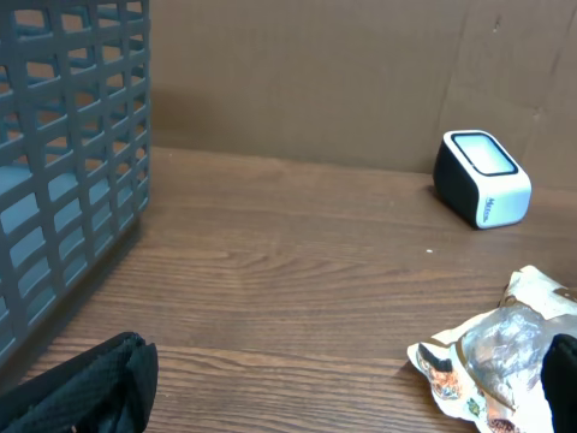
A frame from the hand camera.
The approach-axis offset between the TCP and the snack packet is 5.4 inches.
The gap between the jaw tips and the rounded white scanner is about 16.7 inches.
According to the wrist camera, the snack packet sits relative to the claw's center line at 5.8 inches down.
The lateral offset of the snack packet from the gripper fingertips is 4.1 inches right.
